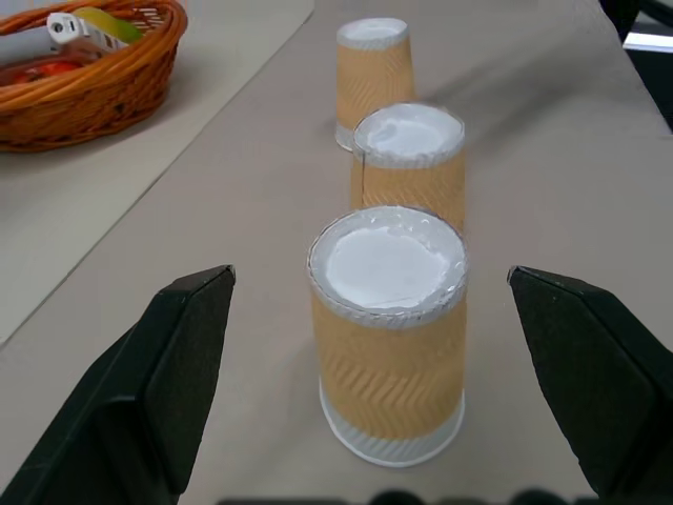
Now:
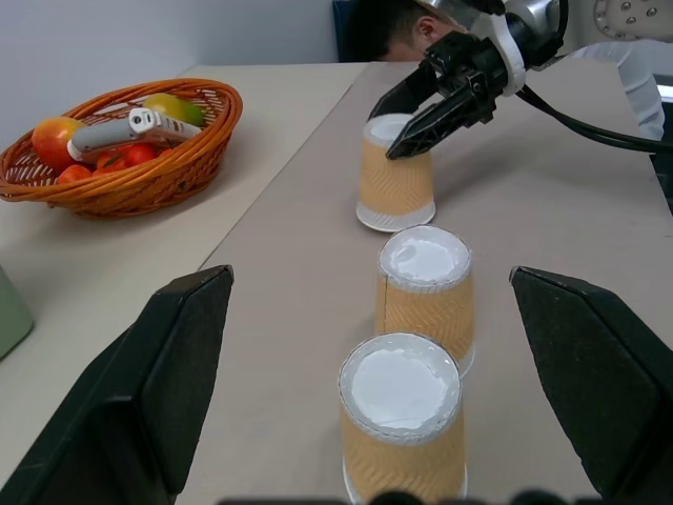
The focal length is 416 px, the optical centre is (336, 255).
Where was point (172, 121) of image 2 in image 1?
[104, 35]
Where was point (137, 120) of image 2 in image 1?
[57, 28]
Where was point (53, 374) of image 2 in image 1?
out of view
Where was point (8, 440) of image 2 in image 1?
out of view
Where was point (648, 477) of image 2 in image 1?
on the gripper
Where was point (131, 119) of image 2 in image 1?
[51, 26]
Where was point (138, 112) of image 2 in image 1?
[58, 17]
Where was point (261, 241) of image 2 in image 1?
[214, 164]
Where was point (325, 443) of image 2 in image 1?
[296, 367]
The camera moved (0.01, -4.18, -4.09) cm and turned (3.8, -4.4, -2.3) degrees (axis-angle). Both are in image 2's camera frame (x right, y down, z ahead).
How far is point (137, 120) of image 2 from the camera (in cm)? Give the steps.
In image 1: (57, 28)
Lens distortion: small
Corrected for the turn = (57, 28) rotated by (-3.8, 4.4, 2.3) degrees = (117, 62)
Parallax in y = 62 − 120 = -58 px
Pixels from centre = 62 − 255 = -193 px
Depth = (focal length × move down − pixels from centre × move ahead) ÷ parallax = (416 × (-4.18) − (-193) × (-4.09)) ÷ (-58) = (-1738.88 − 789.37) ÷ (-58) = -2528.25 ÷ (-58) = 43.6 cm
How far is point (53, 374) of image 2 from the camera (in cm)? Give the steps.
In image 1: out of view, so can't triangulate
Depth by eye ≈ 30.3 cm
